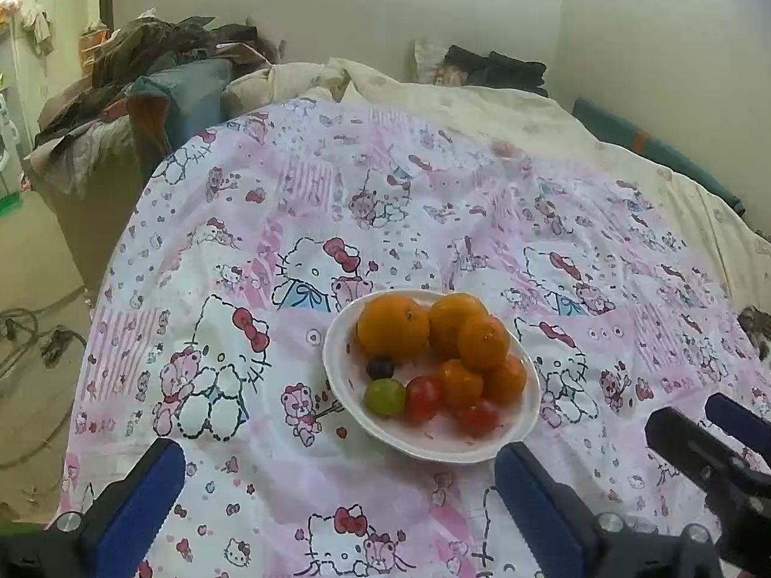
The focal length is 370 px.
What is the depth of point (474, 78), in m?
1.150
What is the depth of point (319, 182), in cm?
52.3
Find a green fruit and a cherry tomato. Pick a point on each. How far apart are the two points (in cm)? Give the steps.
Green fruit: at (384, 398), depth ≈ 27.8 cm
Cherry tomato: at (424, 393), depth ≈ 28.3 cm
Offset across the image ≈ 3.3 cm
Depth offset = 28.3 - 27.8 = 0.5 cm
Distance = √(offset across the image² + depth offset²) = √(3.3² + 0.5²) = 3.3 cm
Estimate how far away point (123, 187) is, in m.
0.614
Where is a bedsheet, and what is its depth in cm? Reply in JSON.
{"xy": [311, 557], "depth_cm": 20.4}
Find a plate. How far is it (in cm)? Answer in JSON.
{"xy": [437, 441], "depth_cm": 27.5}
